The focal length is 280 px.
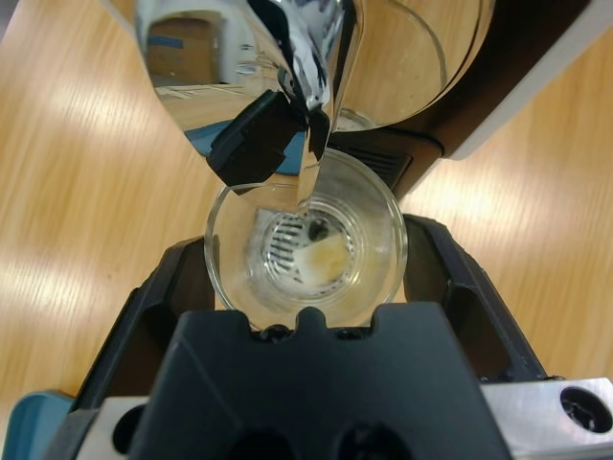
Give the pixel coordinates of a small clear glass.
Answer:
(306,254)

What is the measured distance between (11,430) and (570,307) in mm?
434

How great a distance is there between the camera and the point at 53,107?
9.69 inches

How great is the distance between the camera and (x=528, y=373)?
0.198ft

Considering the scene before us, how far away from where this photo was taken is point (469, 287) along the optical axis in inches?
3.13

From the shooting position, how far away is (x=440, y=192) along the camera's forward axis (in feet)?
0.672

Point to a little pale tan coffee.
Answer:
[326,256]

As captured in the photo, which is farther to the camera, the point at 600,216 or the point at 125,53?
the point at 125,53

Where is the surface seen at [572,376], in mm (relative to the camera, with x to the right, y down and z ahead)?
(174, 85, 185)

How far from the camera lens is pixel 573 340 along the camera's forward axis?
18.7 cm

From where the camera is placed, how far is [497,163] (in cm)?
20.2

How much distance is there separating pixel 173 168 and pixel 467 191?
0.225 meters

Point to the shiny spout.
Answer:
(312, 86)

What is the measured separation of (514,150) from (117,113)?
1.031ft

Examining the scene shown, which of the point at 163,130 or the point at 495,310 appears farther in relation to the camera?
the point at 163,130

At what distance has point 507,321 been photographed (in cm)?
7.1

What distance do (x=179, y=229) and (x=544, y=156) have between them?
275mm

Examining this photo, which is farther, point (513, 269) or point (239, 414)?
point (513, 269)

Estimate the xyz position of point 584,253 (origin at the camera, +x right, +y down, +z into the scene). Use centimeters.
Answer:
(18.6, 0.3, 19.0)

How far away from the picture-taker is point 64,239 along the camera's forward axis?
0.770ft
